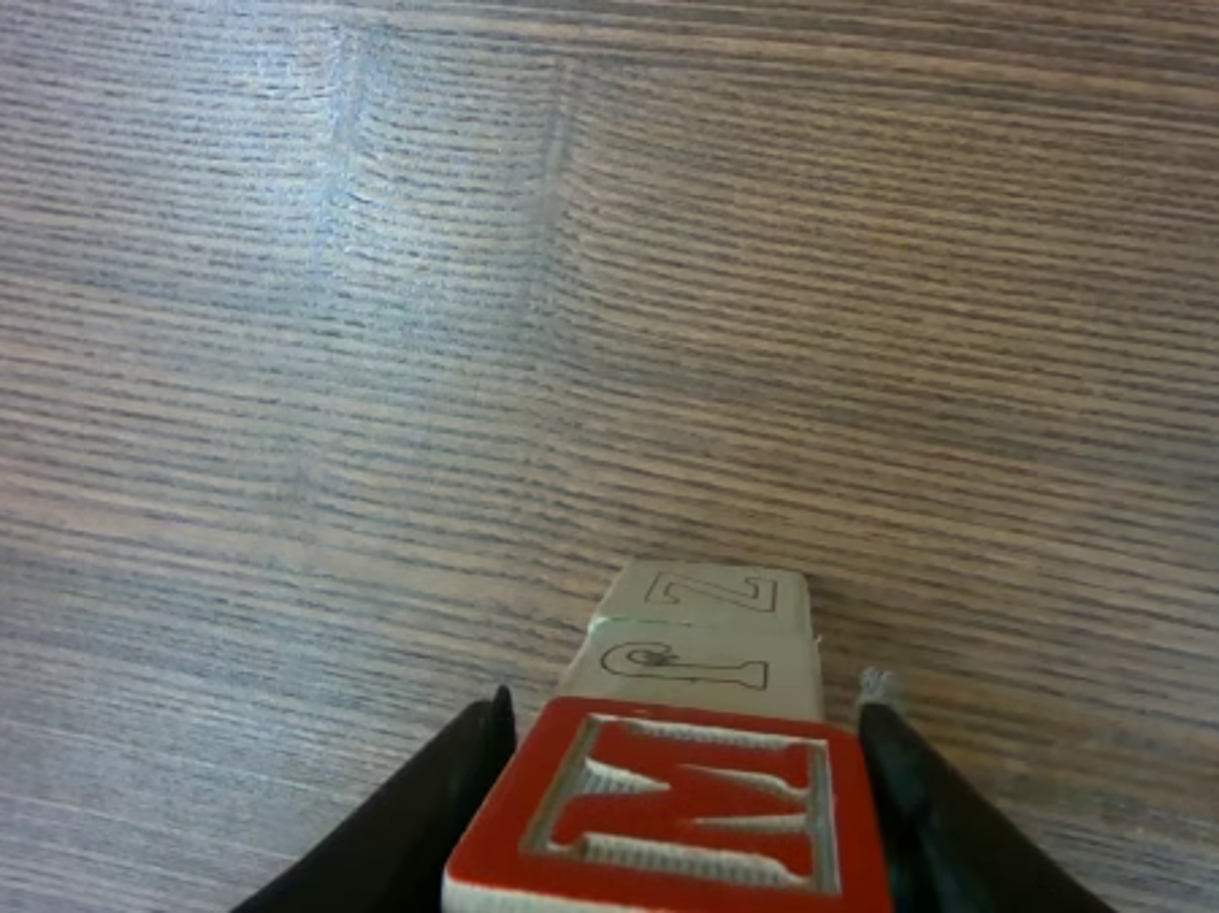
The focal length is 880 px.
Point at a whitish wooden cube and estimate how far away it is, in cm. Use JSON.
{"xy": [724, 670], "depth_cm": 10.1}
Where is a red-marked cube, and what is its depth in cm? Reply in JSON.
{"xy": [675, 808], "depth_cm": 6.7}
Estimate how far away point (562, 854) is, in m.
0.062
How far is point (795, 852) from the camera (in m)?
0.063
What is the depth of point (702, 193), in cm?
14.2
